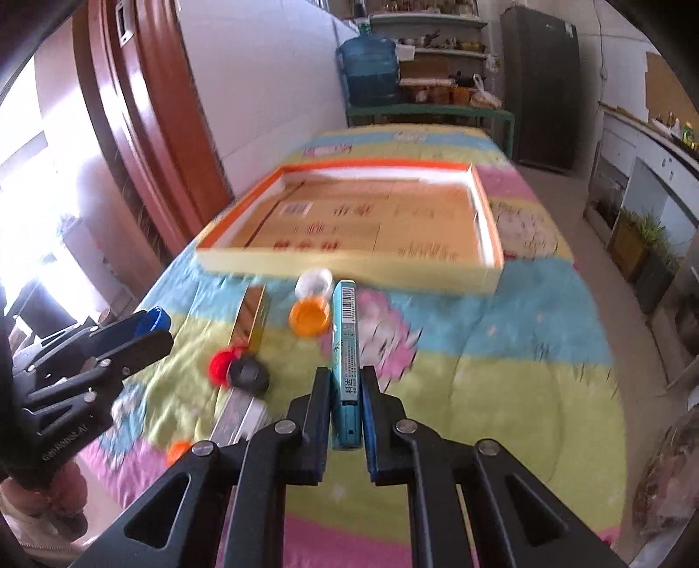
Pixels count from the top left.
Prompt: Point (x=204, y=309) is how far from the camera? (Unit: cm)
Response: 24.1cm.

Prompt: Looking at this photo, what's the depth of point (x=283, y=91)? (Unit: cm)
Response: 52.1cm.

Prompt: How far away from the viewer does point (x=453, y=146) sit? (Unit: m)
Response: 0.477m.

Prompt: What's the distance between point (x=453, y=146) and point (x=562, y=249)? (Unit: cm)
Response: 38.0cm.

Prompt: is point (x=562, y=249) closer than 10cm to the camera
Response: No.

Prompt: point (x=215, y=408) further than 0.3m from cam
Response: No.

